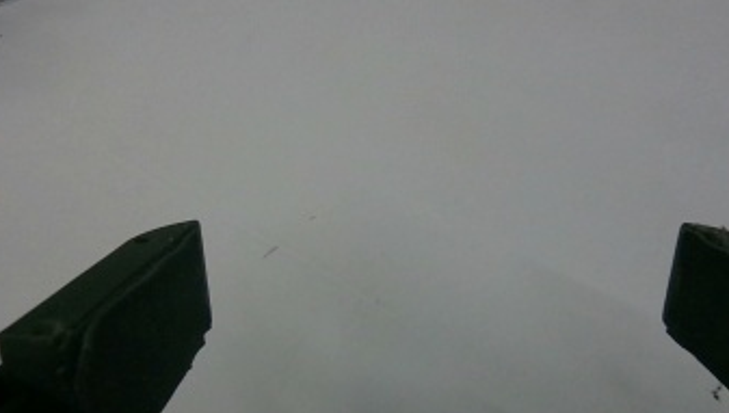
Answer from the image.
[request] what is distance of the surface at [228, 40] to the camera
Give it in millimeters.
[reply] 263 millimeters
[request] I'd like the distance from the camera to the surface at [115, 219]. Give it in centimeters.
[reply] 17.8 centimeters
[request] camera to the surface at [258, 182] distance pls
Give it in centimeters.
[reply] 18.5 centimeters
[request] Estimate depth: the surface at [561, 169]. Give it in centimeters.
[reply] 17.7 centimeters
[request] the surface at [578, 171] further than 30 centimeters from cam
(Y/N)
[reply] N
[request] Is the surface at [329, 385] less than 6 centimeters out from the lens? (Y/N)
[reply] N
